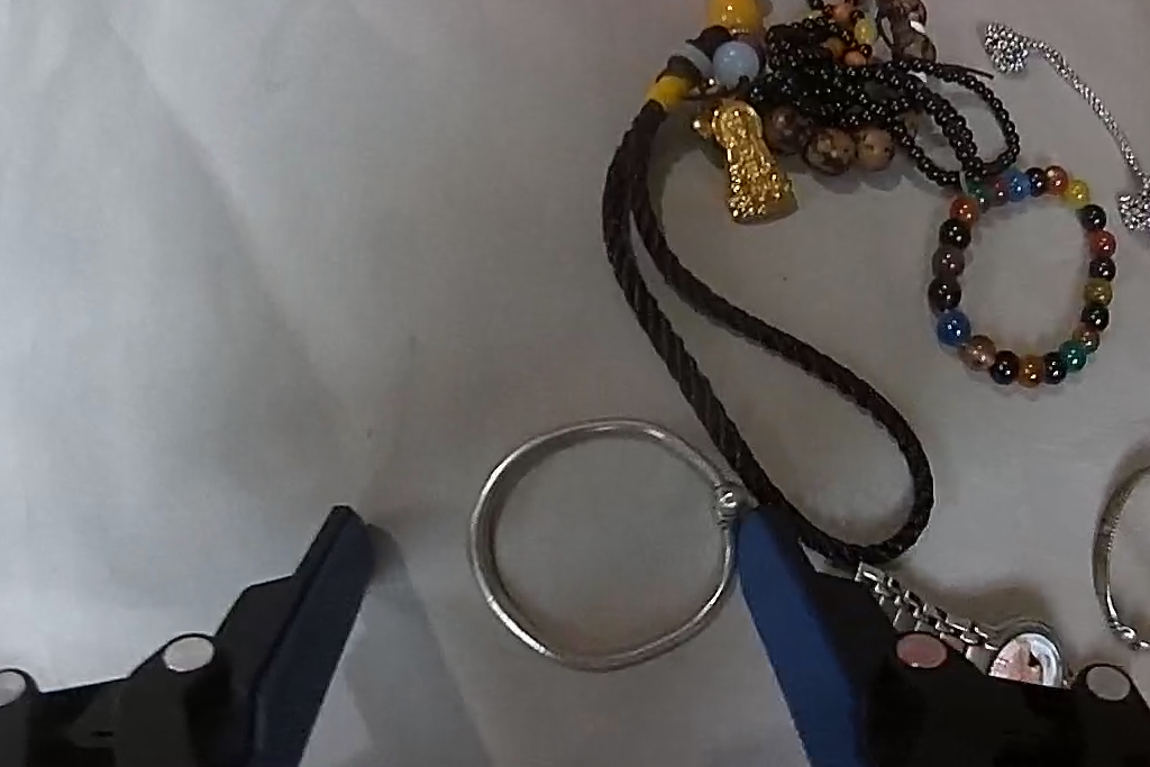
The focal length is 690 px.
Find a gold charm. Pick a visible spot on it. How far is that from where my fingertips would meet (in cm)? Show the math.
Where the fingertips would meet: at (552, 515), depth ≈ 13.1 cm
Gold charm: at (756, 181), depth ≈ 14.0 cm
Forward = object depth − fingertip depth = 14.0 − 13.1 = 0.9 cm
Right of the fingertips ≈ 4.3 cm
Down from the fingertips ≈ -6.8 cm
Total distance = √(forward² + right² + down²) = √(0.9² + 4.3² + (-6.8)²) = 8.1 cm
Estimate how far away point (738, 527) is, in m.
0.118
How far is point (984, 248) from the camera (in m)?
0.144
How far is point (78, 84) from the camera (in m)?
0.147
